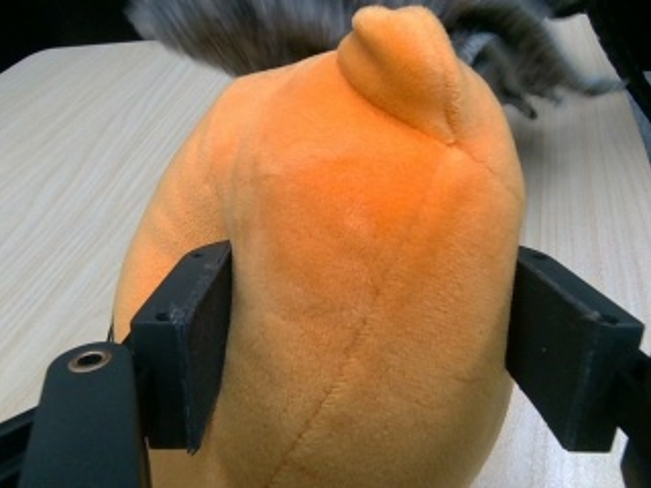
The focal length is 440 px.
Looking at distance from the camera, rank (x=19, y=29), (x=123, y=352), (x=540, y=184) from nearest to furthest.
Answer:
1. (x=123, y=352)
2. (x=540, y=184)
3. (x=19, y=29)

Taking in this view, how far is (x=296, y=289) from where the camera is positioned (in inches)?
3.08

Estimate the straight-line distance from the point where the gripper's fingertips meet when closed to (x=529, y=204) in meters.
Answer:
0.141

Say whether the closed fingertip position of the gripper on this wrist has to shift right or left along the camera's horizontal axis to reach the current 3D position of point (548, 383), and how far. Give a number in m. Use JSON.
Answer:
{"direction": "right", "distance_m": 0.030}

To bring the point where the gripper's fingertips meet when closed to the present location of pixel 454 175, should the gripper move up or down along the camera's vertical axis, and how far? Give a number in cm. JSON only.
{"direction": "up", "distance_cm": 1.9}

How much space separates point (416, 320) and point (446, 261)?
11 millimetres

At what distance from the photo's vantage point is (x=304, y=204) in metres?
0.077

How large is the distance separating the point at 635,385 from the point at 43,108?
478 mm

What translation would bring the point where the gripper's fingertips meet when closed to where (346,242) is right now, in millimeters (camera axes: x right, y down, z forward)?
(-5, -8, -38)

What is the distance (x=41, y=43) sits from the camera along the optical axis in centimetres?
114.8

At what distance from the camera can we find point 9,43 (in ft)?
3.905

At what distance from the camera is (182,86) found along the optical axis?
1.256 ft

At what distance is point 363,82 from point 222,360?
0.058 meters

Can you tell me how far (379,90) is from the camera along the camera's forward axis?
79 millimetres

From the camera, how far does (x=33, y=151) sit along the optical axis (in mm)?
346

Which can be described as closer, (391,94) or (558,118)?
(391,94)

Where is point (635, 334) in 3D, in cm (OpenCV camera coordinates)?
(4.6, 1.4, 6.6)

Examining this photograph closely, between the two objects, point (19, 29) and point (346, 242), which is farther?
point (19, 29)

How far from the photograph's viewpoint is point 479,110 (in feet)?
0.255

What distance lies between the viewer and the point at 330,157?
0.254 feet

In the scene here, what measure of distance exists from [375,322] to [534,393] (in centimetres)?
3.3

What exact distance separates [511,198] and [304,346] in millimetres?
45

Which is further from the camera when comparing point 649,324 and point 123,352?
point 649,324

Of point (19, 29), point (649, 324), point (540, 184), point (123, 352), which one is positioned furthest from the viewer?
point (19, 29)

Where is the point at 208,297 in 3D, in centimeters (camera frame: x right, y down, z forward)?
(-2.0, 0.9, 7.5)

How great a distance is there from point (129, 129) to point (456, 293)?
33.5 cm

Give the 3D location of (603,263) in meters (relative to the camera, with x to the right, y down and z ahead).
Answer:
(0.117, 0.008, 0.186)
